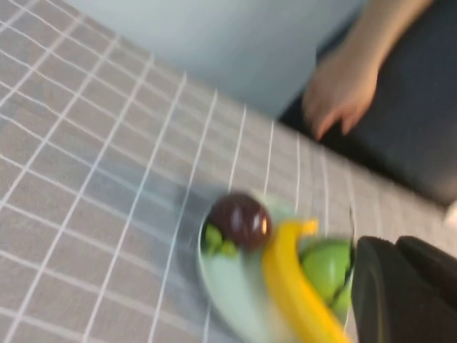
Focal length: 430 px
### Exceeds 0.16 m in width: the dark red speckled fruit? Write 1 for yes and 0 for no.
0

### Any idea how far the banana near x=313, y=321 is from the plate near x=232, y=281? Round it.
The estimated distance from the plate near x=232, y=281 to the banana near x=313, y=321 is 0.09 m.

